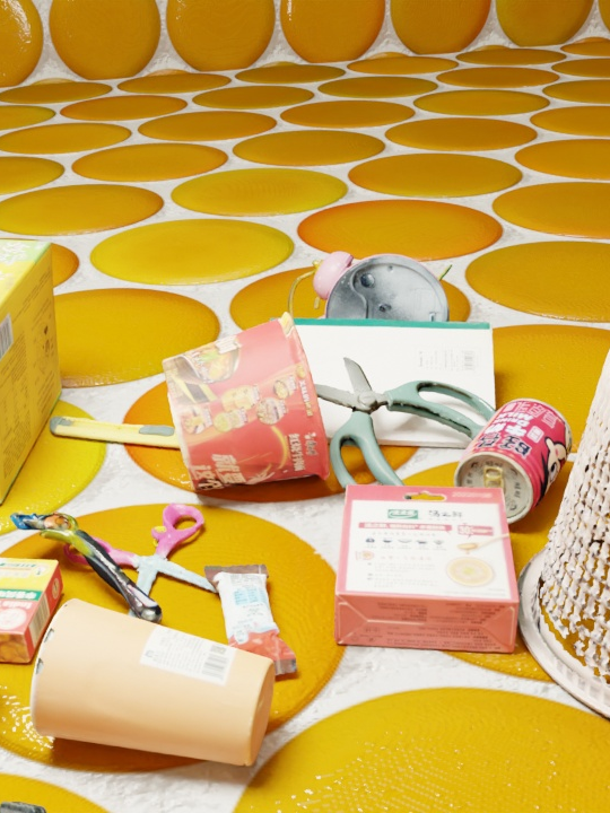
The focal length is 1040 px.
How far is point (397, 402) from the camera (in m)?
0.825
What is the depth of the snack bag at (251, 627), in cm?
67.0
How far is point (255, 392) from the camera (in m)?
0.767
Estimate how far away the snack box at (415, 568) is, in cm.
69.7
